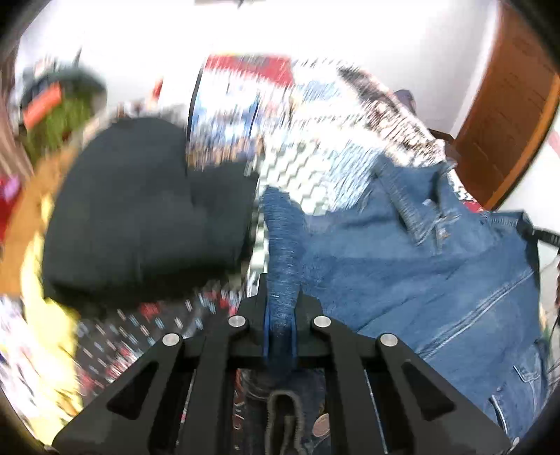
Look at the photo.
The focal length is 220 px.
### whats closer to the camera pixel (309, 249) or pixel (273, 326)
pixel (273, 326)

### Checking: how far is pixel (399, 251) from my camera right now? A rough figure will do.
approximately 19 cm

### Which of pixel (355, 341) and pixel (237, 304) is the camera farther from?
pixel (237, 304)

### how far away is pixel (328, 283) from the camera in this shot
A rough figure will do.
approximately 17 cm

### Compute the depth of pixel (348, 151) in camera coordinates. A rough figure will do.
approximately 28 cm

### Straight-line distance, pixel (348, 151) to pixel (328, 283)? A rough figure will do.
approximately 19 cm

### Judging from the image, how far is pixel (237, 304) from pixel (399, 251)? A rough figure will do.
approximately 17 cm

